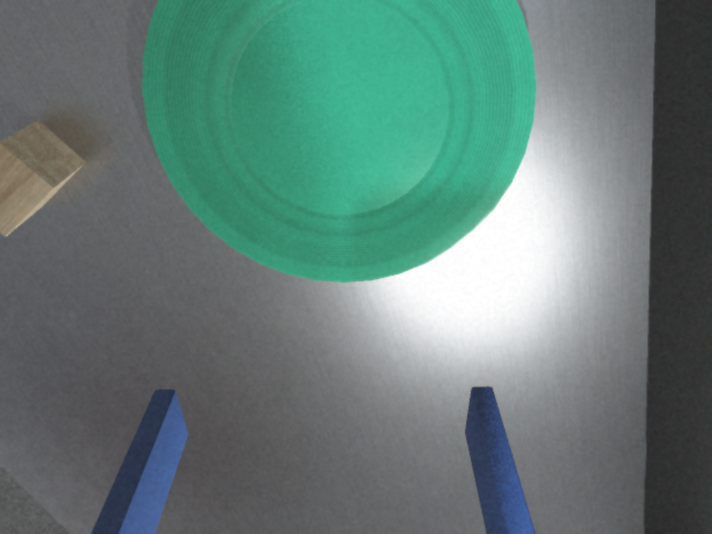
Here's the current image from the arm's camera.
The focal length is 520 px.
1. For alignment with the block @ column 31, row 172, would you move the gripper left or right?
left
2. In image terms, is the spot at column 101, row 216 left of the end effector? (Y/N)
Y
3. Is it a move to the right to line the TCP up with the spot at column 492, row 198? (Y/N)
Y
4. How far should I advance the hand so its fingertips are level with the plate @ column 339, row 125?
27.4 centimeters
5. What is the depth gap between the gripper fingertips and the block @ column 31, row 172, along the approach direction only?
23.4 centimeters
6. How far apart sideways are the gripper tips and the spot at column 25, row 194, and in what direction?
22.1 centimeters to the left
